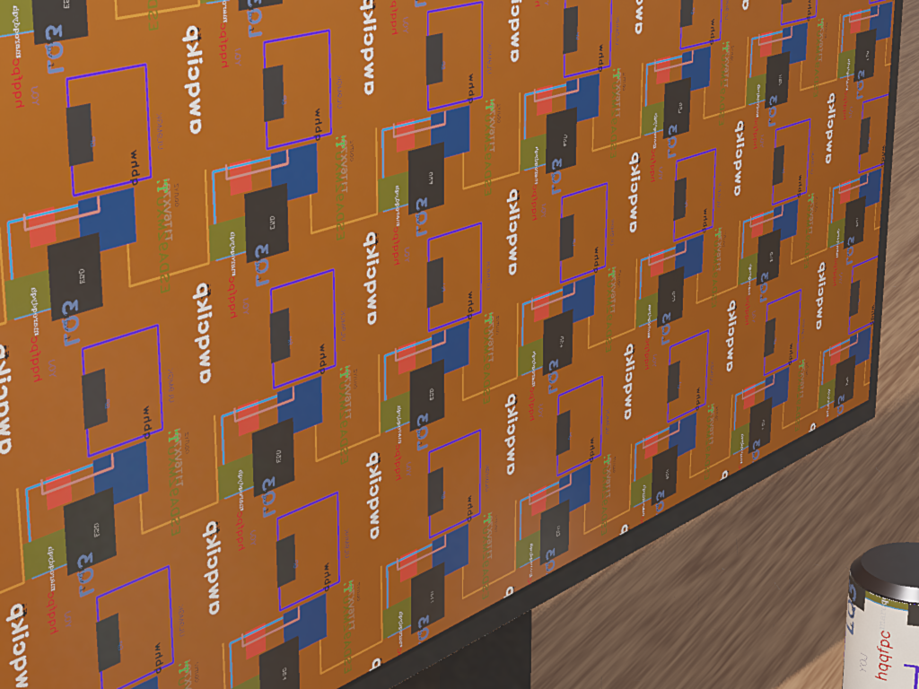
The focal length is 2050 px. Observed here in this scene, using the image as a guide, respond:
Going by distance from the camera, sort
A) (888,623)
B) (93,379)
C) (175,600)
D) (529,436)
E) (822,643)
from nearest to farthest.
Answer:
(93,379), (175,600), (529,436), (888,623), (822,643)

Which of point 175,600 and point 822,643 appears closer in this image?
point 175,600

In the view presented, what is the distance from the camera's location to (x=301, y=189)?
0.61m

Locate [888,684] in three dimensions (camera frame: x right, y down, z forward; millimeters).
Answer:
(166, 132, 793)

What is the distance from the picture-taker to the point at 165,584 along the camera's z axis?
59.7cm

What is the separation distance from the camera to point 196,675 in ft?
2.02

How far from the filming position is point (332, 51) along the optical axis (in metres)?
0.61

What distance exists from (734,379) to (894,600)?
11.4cm

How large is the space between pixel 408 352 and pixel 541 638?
40.8 cm

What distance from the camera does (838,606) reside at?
3.539 ft

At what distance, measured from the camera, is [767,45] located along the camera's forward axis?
80.9cm

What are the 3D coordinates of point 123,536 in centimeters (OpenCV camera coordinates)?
(-9.5, 5.4, 58.0)

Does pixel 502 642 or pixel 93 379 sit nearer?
pixel 93 379

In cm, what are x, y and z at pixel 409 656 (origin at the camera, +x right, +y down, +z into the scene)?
(-1.7, 10.6, 70.0)

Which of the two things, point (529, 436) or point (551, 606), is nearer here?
point (529, 436)

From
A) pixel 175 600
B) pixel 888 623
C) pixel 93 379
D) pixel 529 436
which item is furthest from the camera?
pixel 888 623

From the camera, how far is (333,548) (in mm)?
655

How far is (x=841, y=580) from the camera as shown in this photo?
1.11 m

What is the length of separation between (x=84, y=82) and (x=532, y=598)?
0.979 ft

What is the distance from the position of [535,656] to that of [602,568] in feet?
0.81

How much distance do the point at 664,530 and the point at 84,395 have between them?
0.33m

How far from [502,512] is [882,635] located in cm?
16.9

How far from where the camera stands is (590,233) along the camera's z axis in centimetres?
73.6
